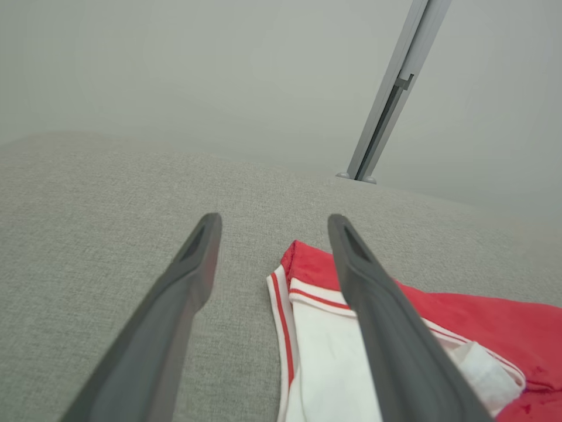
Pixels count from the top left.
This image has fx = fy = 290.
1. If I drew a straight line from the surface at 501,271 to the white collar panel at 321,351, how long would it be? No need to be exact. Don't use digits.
twenty-five centimetres
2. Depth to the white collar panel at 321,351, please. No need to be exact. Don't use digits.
eighteen centimetres
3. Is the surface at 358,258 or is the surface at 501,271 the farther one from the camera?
the surface at 501,271
